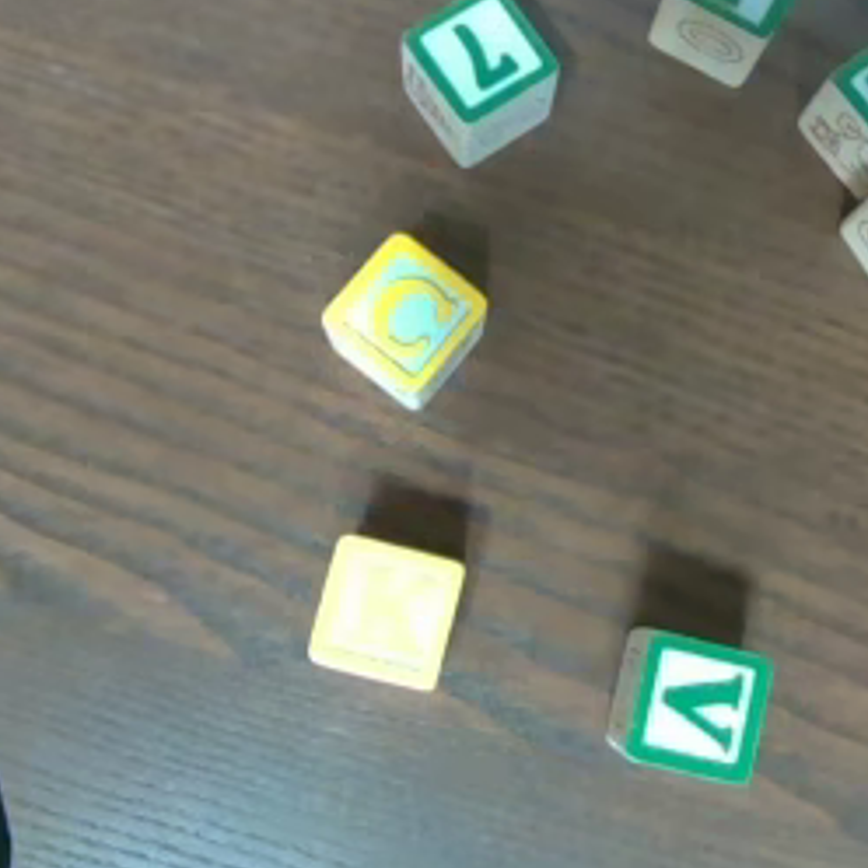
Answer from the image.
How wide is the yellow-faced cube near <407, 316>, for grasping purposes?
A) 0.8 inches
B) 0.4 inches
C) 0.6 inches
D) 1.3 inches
D)
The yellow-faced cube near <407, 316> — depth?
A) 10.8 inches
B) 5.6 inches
A)
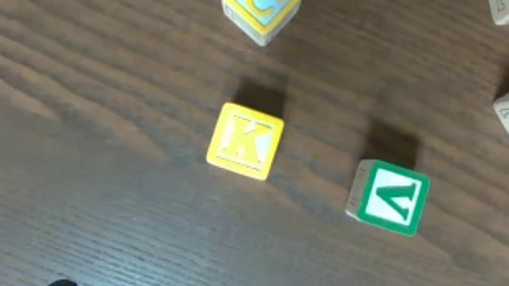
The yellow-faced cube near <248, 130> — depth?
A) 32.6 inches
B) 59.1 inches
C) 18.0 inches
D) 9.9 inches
D)
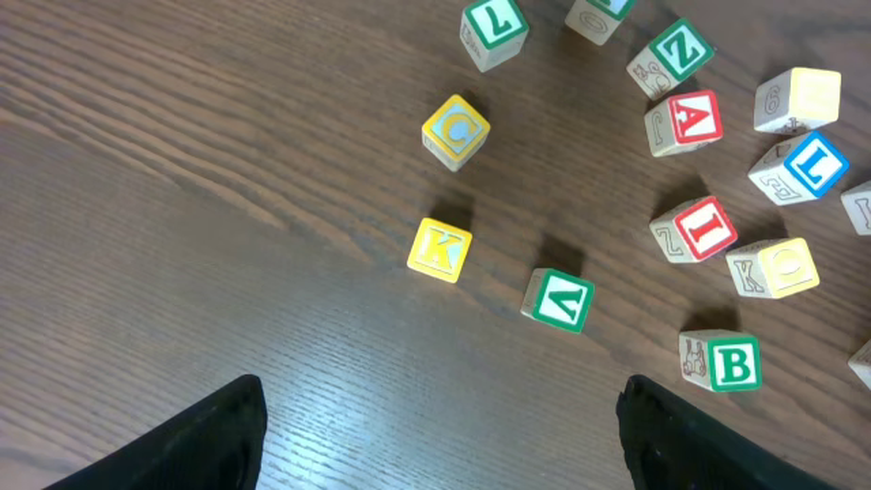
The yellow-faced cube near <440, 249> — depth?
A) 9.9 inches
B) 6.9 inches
A)
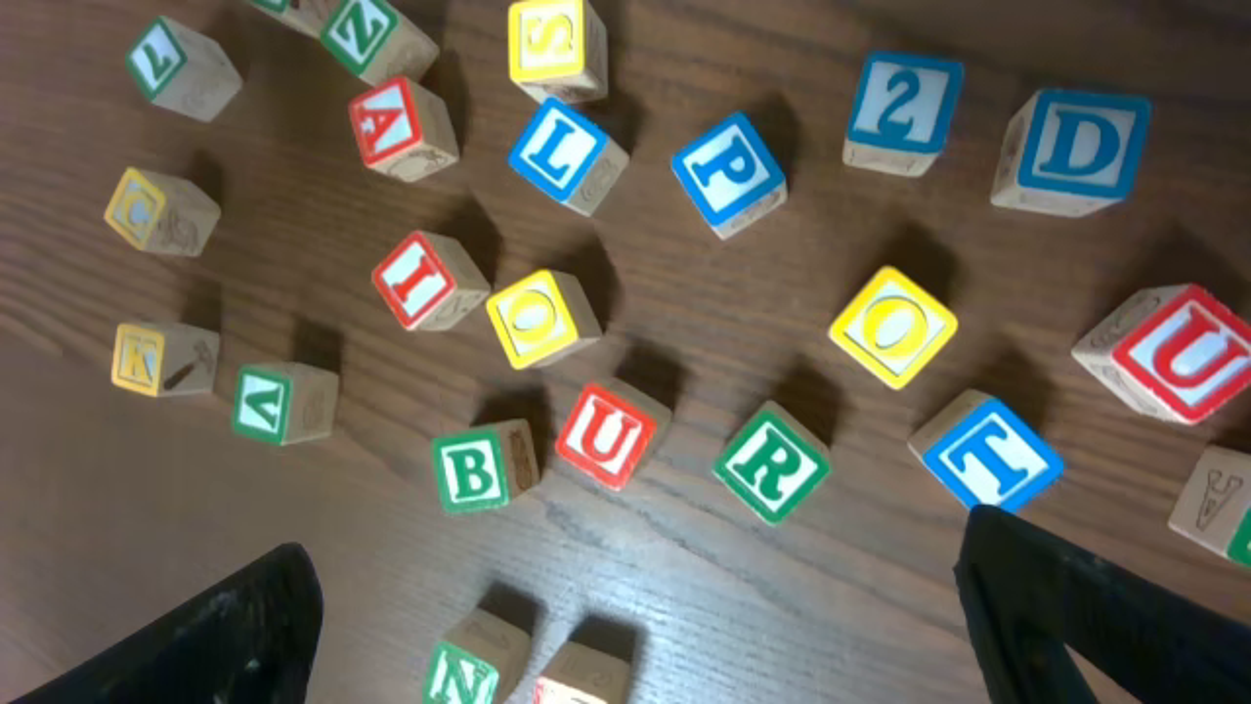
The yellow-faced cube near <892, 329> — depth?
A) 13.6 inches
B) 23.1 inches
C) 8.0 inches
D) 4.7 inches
C)
